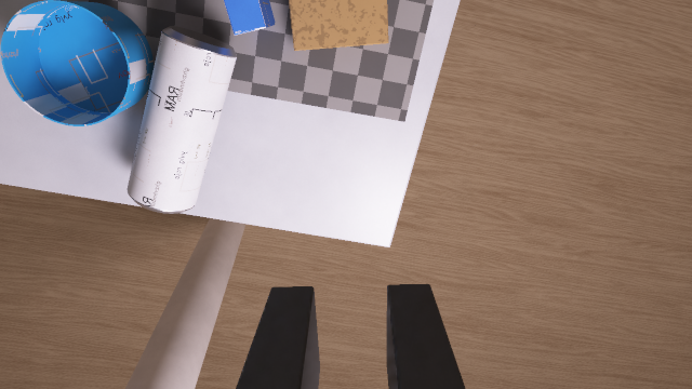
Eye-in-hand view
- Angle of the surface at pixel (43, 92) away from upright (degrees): 0
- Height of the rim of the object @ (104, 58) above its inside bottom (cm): 4.3
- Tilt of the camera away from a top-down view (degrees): 22
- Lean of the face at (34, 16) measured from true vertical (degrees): 0
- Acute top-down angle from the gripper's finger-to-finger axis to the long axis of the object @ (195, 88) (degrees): 67
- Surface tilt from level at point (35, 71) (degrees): 90
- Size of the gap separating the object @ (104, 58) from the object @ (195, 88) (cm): 0.7
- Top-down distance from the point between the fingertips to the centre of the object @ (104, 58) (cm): 17.5
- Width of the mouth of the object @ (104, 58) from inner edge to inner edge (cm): 8.0
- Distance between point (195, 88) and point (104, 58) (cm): 9.0
